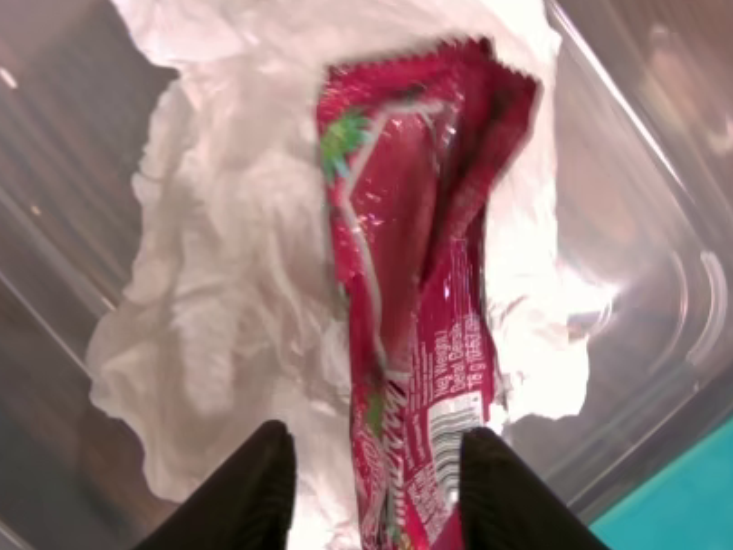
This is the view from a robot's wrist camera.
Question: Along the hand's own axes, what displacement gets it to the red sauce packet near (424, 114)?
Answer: 0.4 inches right, 1.6 inches up, 2.2 inches forward.

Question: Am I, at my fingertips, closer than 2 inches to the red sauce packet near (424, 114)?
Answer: No.

